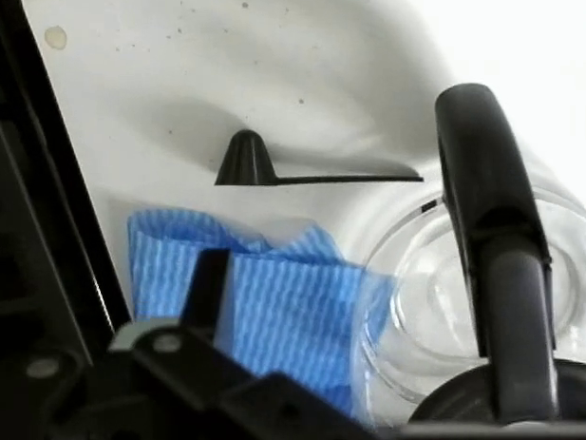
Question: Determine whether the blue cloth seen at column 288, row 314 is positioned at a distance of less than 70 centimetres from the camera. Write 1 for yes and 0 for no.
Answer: 1

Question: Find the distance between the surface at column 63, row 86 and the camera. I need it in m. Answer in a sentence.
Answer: In this image, the depth of the surface at column 63, row 86 is roughly 0.383 metres.

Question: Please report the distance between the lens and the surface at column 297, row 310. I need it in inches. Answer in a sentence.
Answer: From the viewpoint of this photo, the surface at column 297, row 310 is 16.6 inches away.

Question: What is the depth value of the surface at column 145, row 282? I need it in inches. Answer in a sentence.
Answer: The estimated depth of the surface at column 145, row 282 from the camera is 16.3 inches.

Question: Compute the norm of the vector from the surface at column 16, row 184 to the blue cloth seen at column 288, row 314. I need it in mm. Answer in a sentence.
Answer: The distance from the surface at column 16, row 184 to the blue cloth seen at column 288, row 314 is 171 millimetres.

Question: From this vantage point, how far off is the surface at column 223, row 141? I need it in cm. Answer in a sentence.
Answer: The depth of the surface at column 223, row 141 is 38.5 centimetres.

